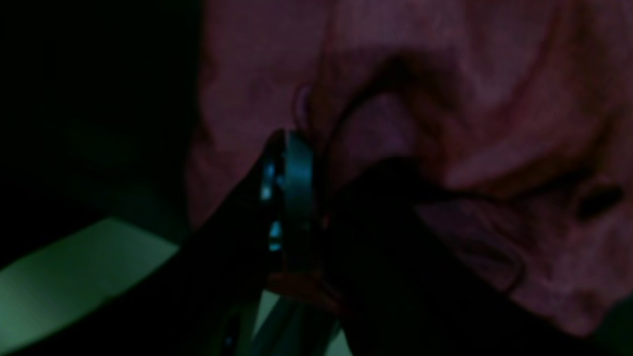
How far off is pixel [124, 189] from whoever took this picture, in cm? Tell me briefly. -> From the viewpoint of this photo, pixel [124, 189] is 22.8 cm away.
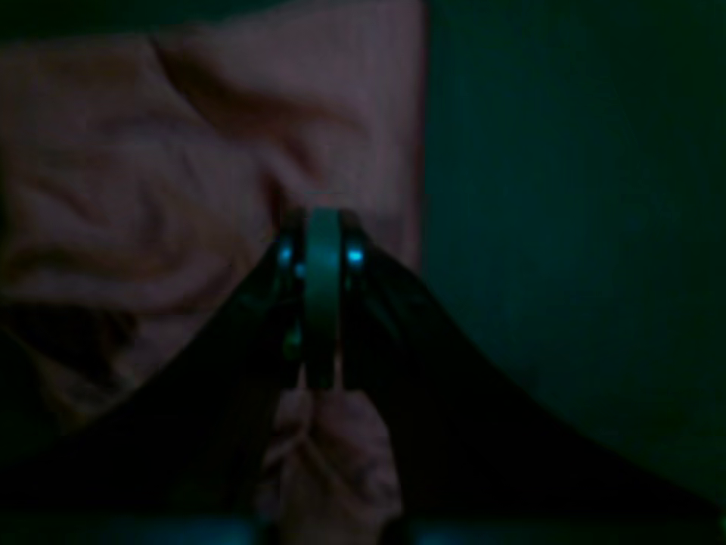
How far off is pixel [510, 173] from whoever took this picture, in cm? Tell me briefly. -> From the viewpoint of this photo, pixel [510, 173] is 17.8 cm away.
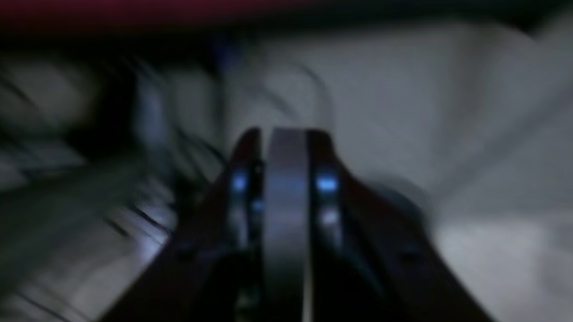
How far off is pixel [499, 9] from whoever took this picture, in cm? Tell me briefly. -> From the viewpoint of this photo, pixel [499, 9] is 19.4 cm away.
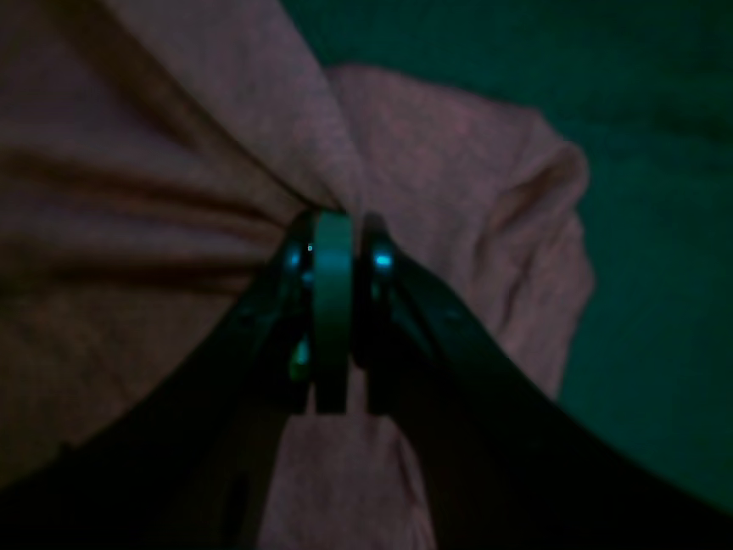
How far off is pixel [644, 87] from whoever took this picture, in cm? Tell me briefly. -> From the viewpoint of this photo, pixel [644, 87] is 15.9 cm away.
